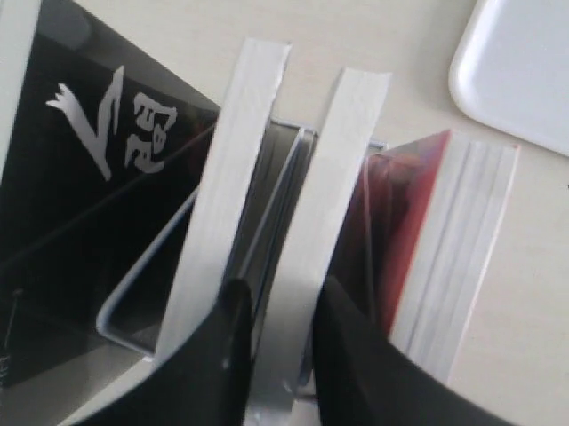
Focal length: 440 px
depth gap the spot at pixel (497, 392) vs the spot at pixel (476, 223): 8 inches
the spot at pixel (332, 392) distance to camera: 4 inches
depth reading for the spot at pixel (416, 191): 4 inches
